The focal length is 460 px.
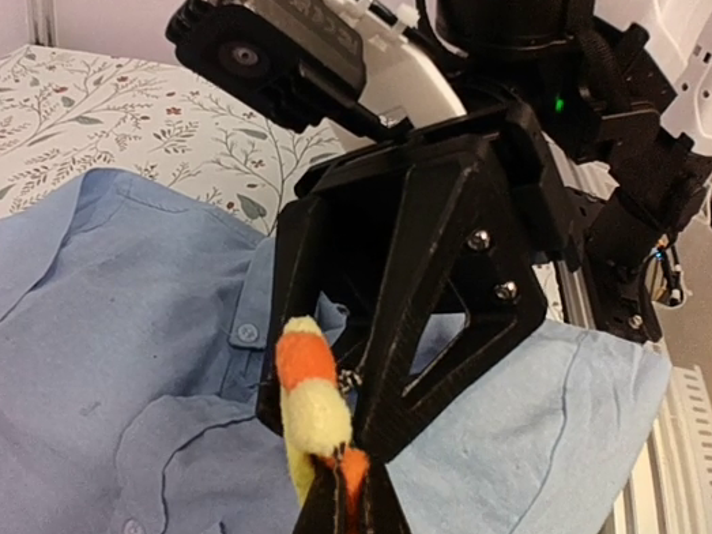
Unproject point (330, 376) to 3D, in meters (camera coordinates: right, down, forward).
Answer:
(-0.005, 0.023, 0.095)

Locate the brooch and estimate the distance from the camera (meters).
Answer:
(306, 390), 0.090 meters

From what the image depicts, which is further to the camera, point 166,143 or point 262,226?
point 166,143

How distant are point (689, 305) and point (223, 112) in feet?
1.698

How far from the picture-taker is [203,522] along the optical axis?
0.184 m

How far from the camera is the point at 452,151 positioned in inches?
4.89

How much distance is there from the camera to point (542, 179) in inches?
5.16

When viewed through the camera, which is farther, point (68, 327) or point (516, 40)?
point (68, 327)

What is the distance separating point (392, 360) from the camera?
0.353 feet

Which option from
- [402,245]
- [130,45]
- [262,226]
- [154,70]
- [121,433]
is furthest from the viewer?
[130,45]

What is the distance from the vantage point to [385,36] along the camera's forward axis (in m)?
0.133

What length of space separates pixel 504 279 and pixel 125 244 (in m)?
0.238

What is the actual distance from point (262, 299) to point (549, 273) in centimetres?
24.3

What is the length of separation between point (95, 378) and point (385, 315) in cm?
17.6

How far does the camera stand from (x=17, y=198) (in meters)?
0.302

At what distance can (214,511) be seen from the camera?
0.187m

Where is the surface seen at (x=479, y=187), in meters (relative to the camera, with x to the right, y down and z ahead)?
(0.033, -0.021, 0.117)

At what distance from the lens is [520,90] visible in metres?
0.187
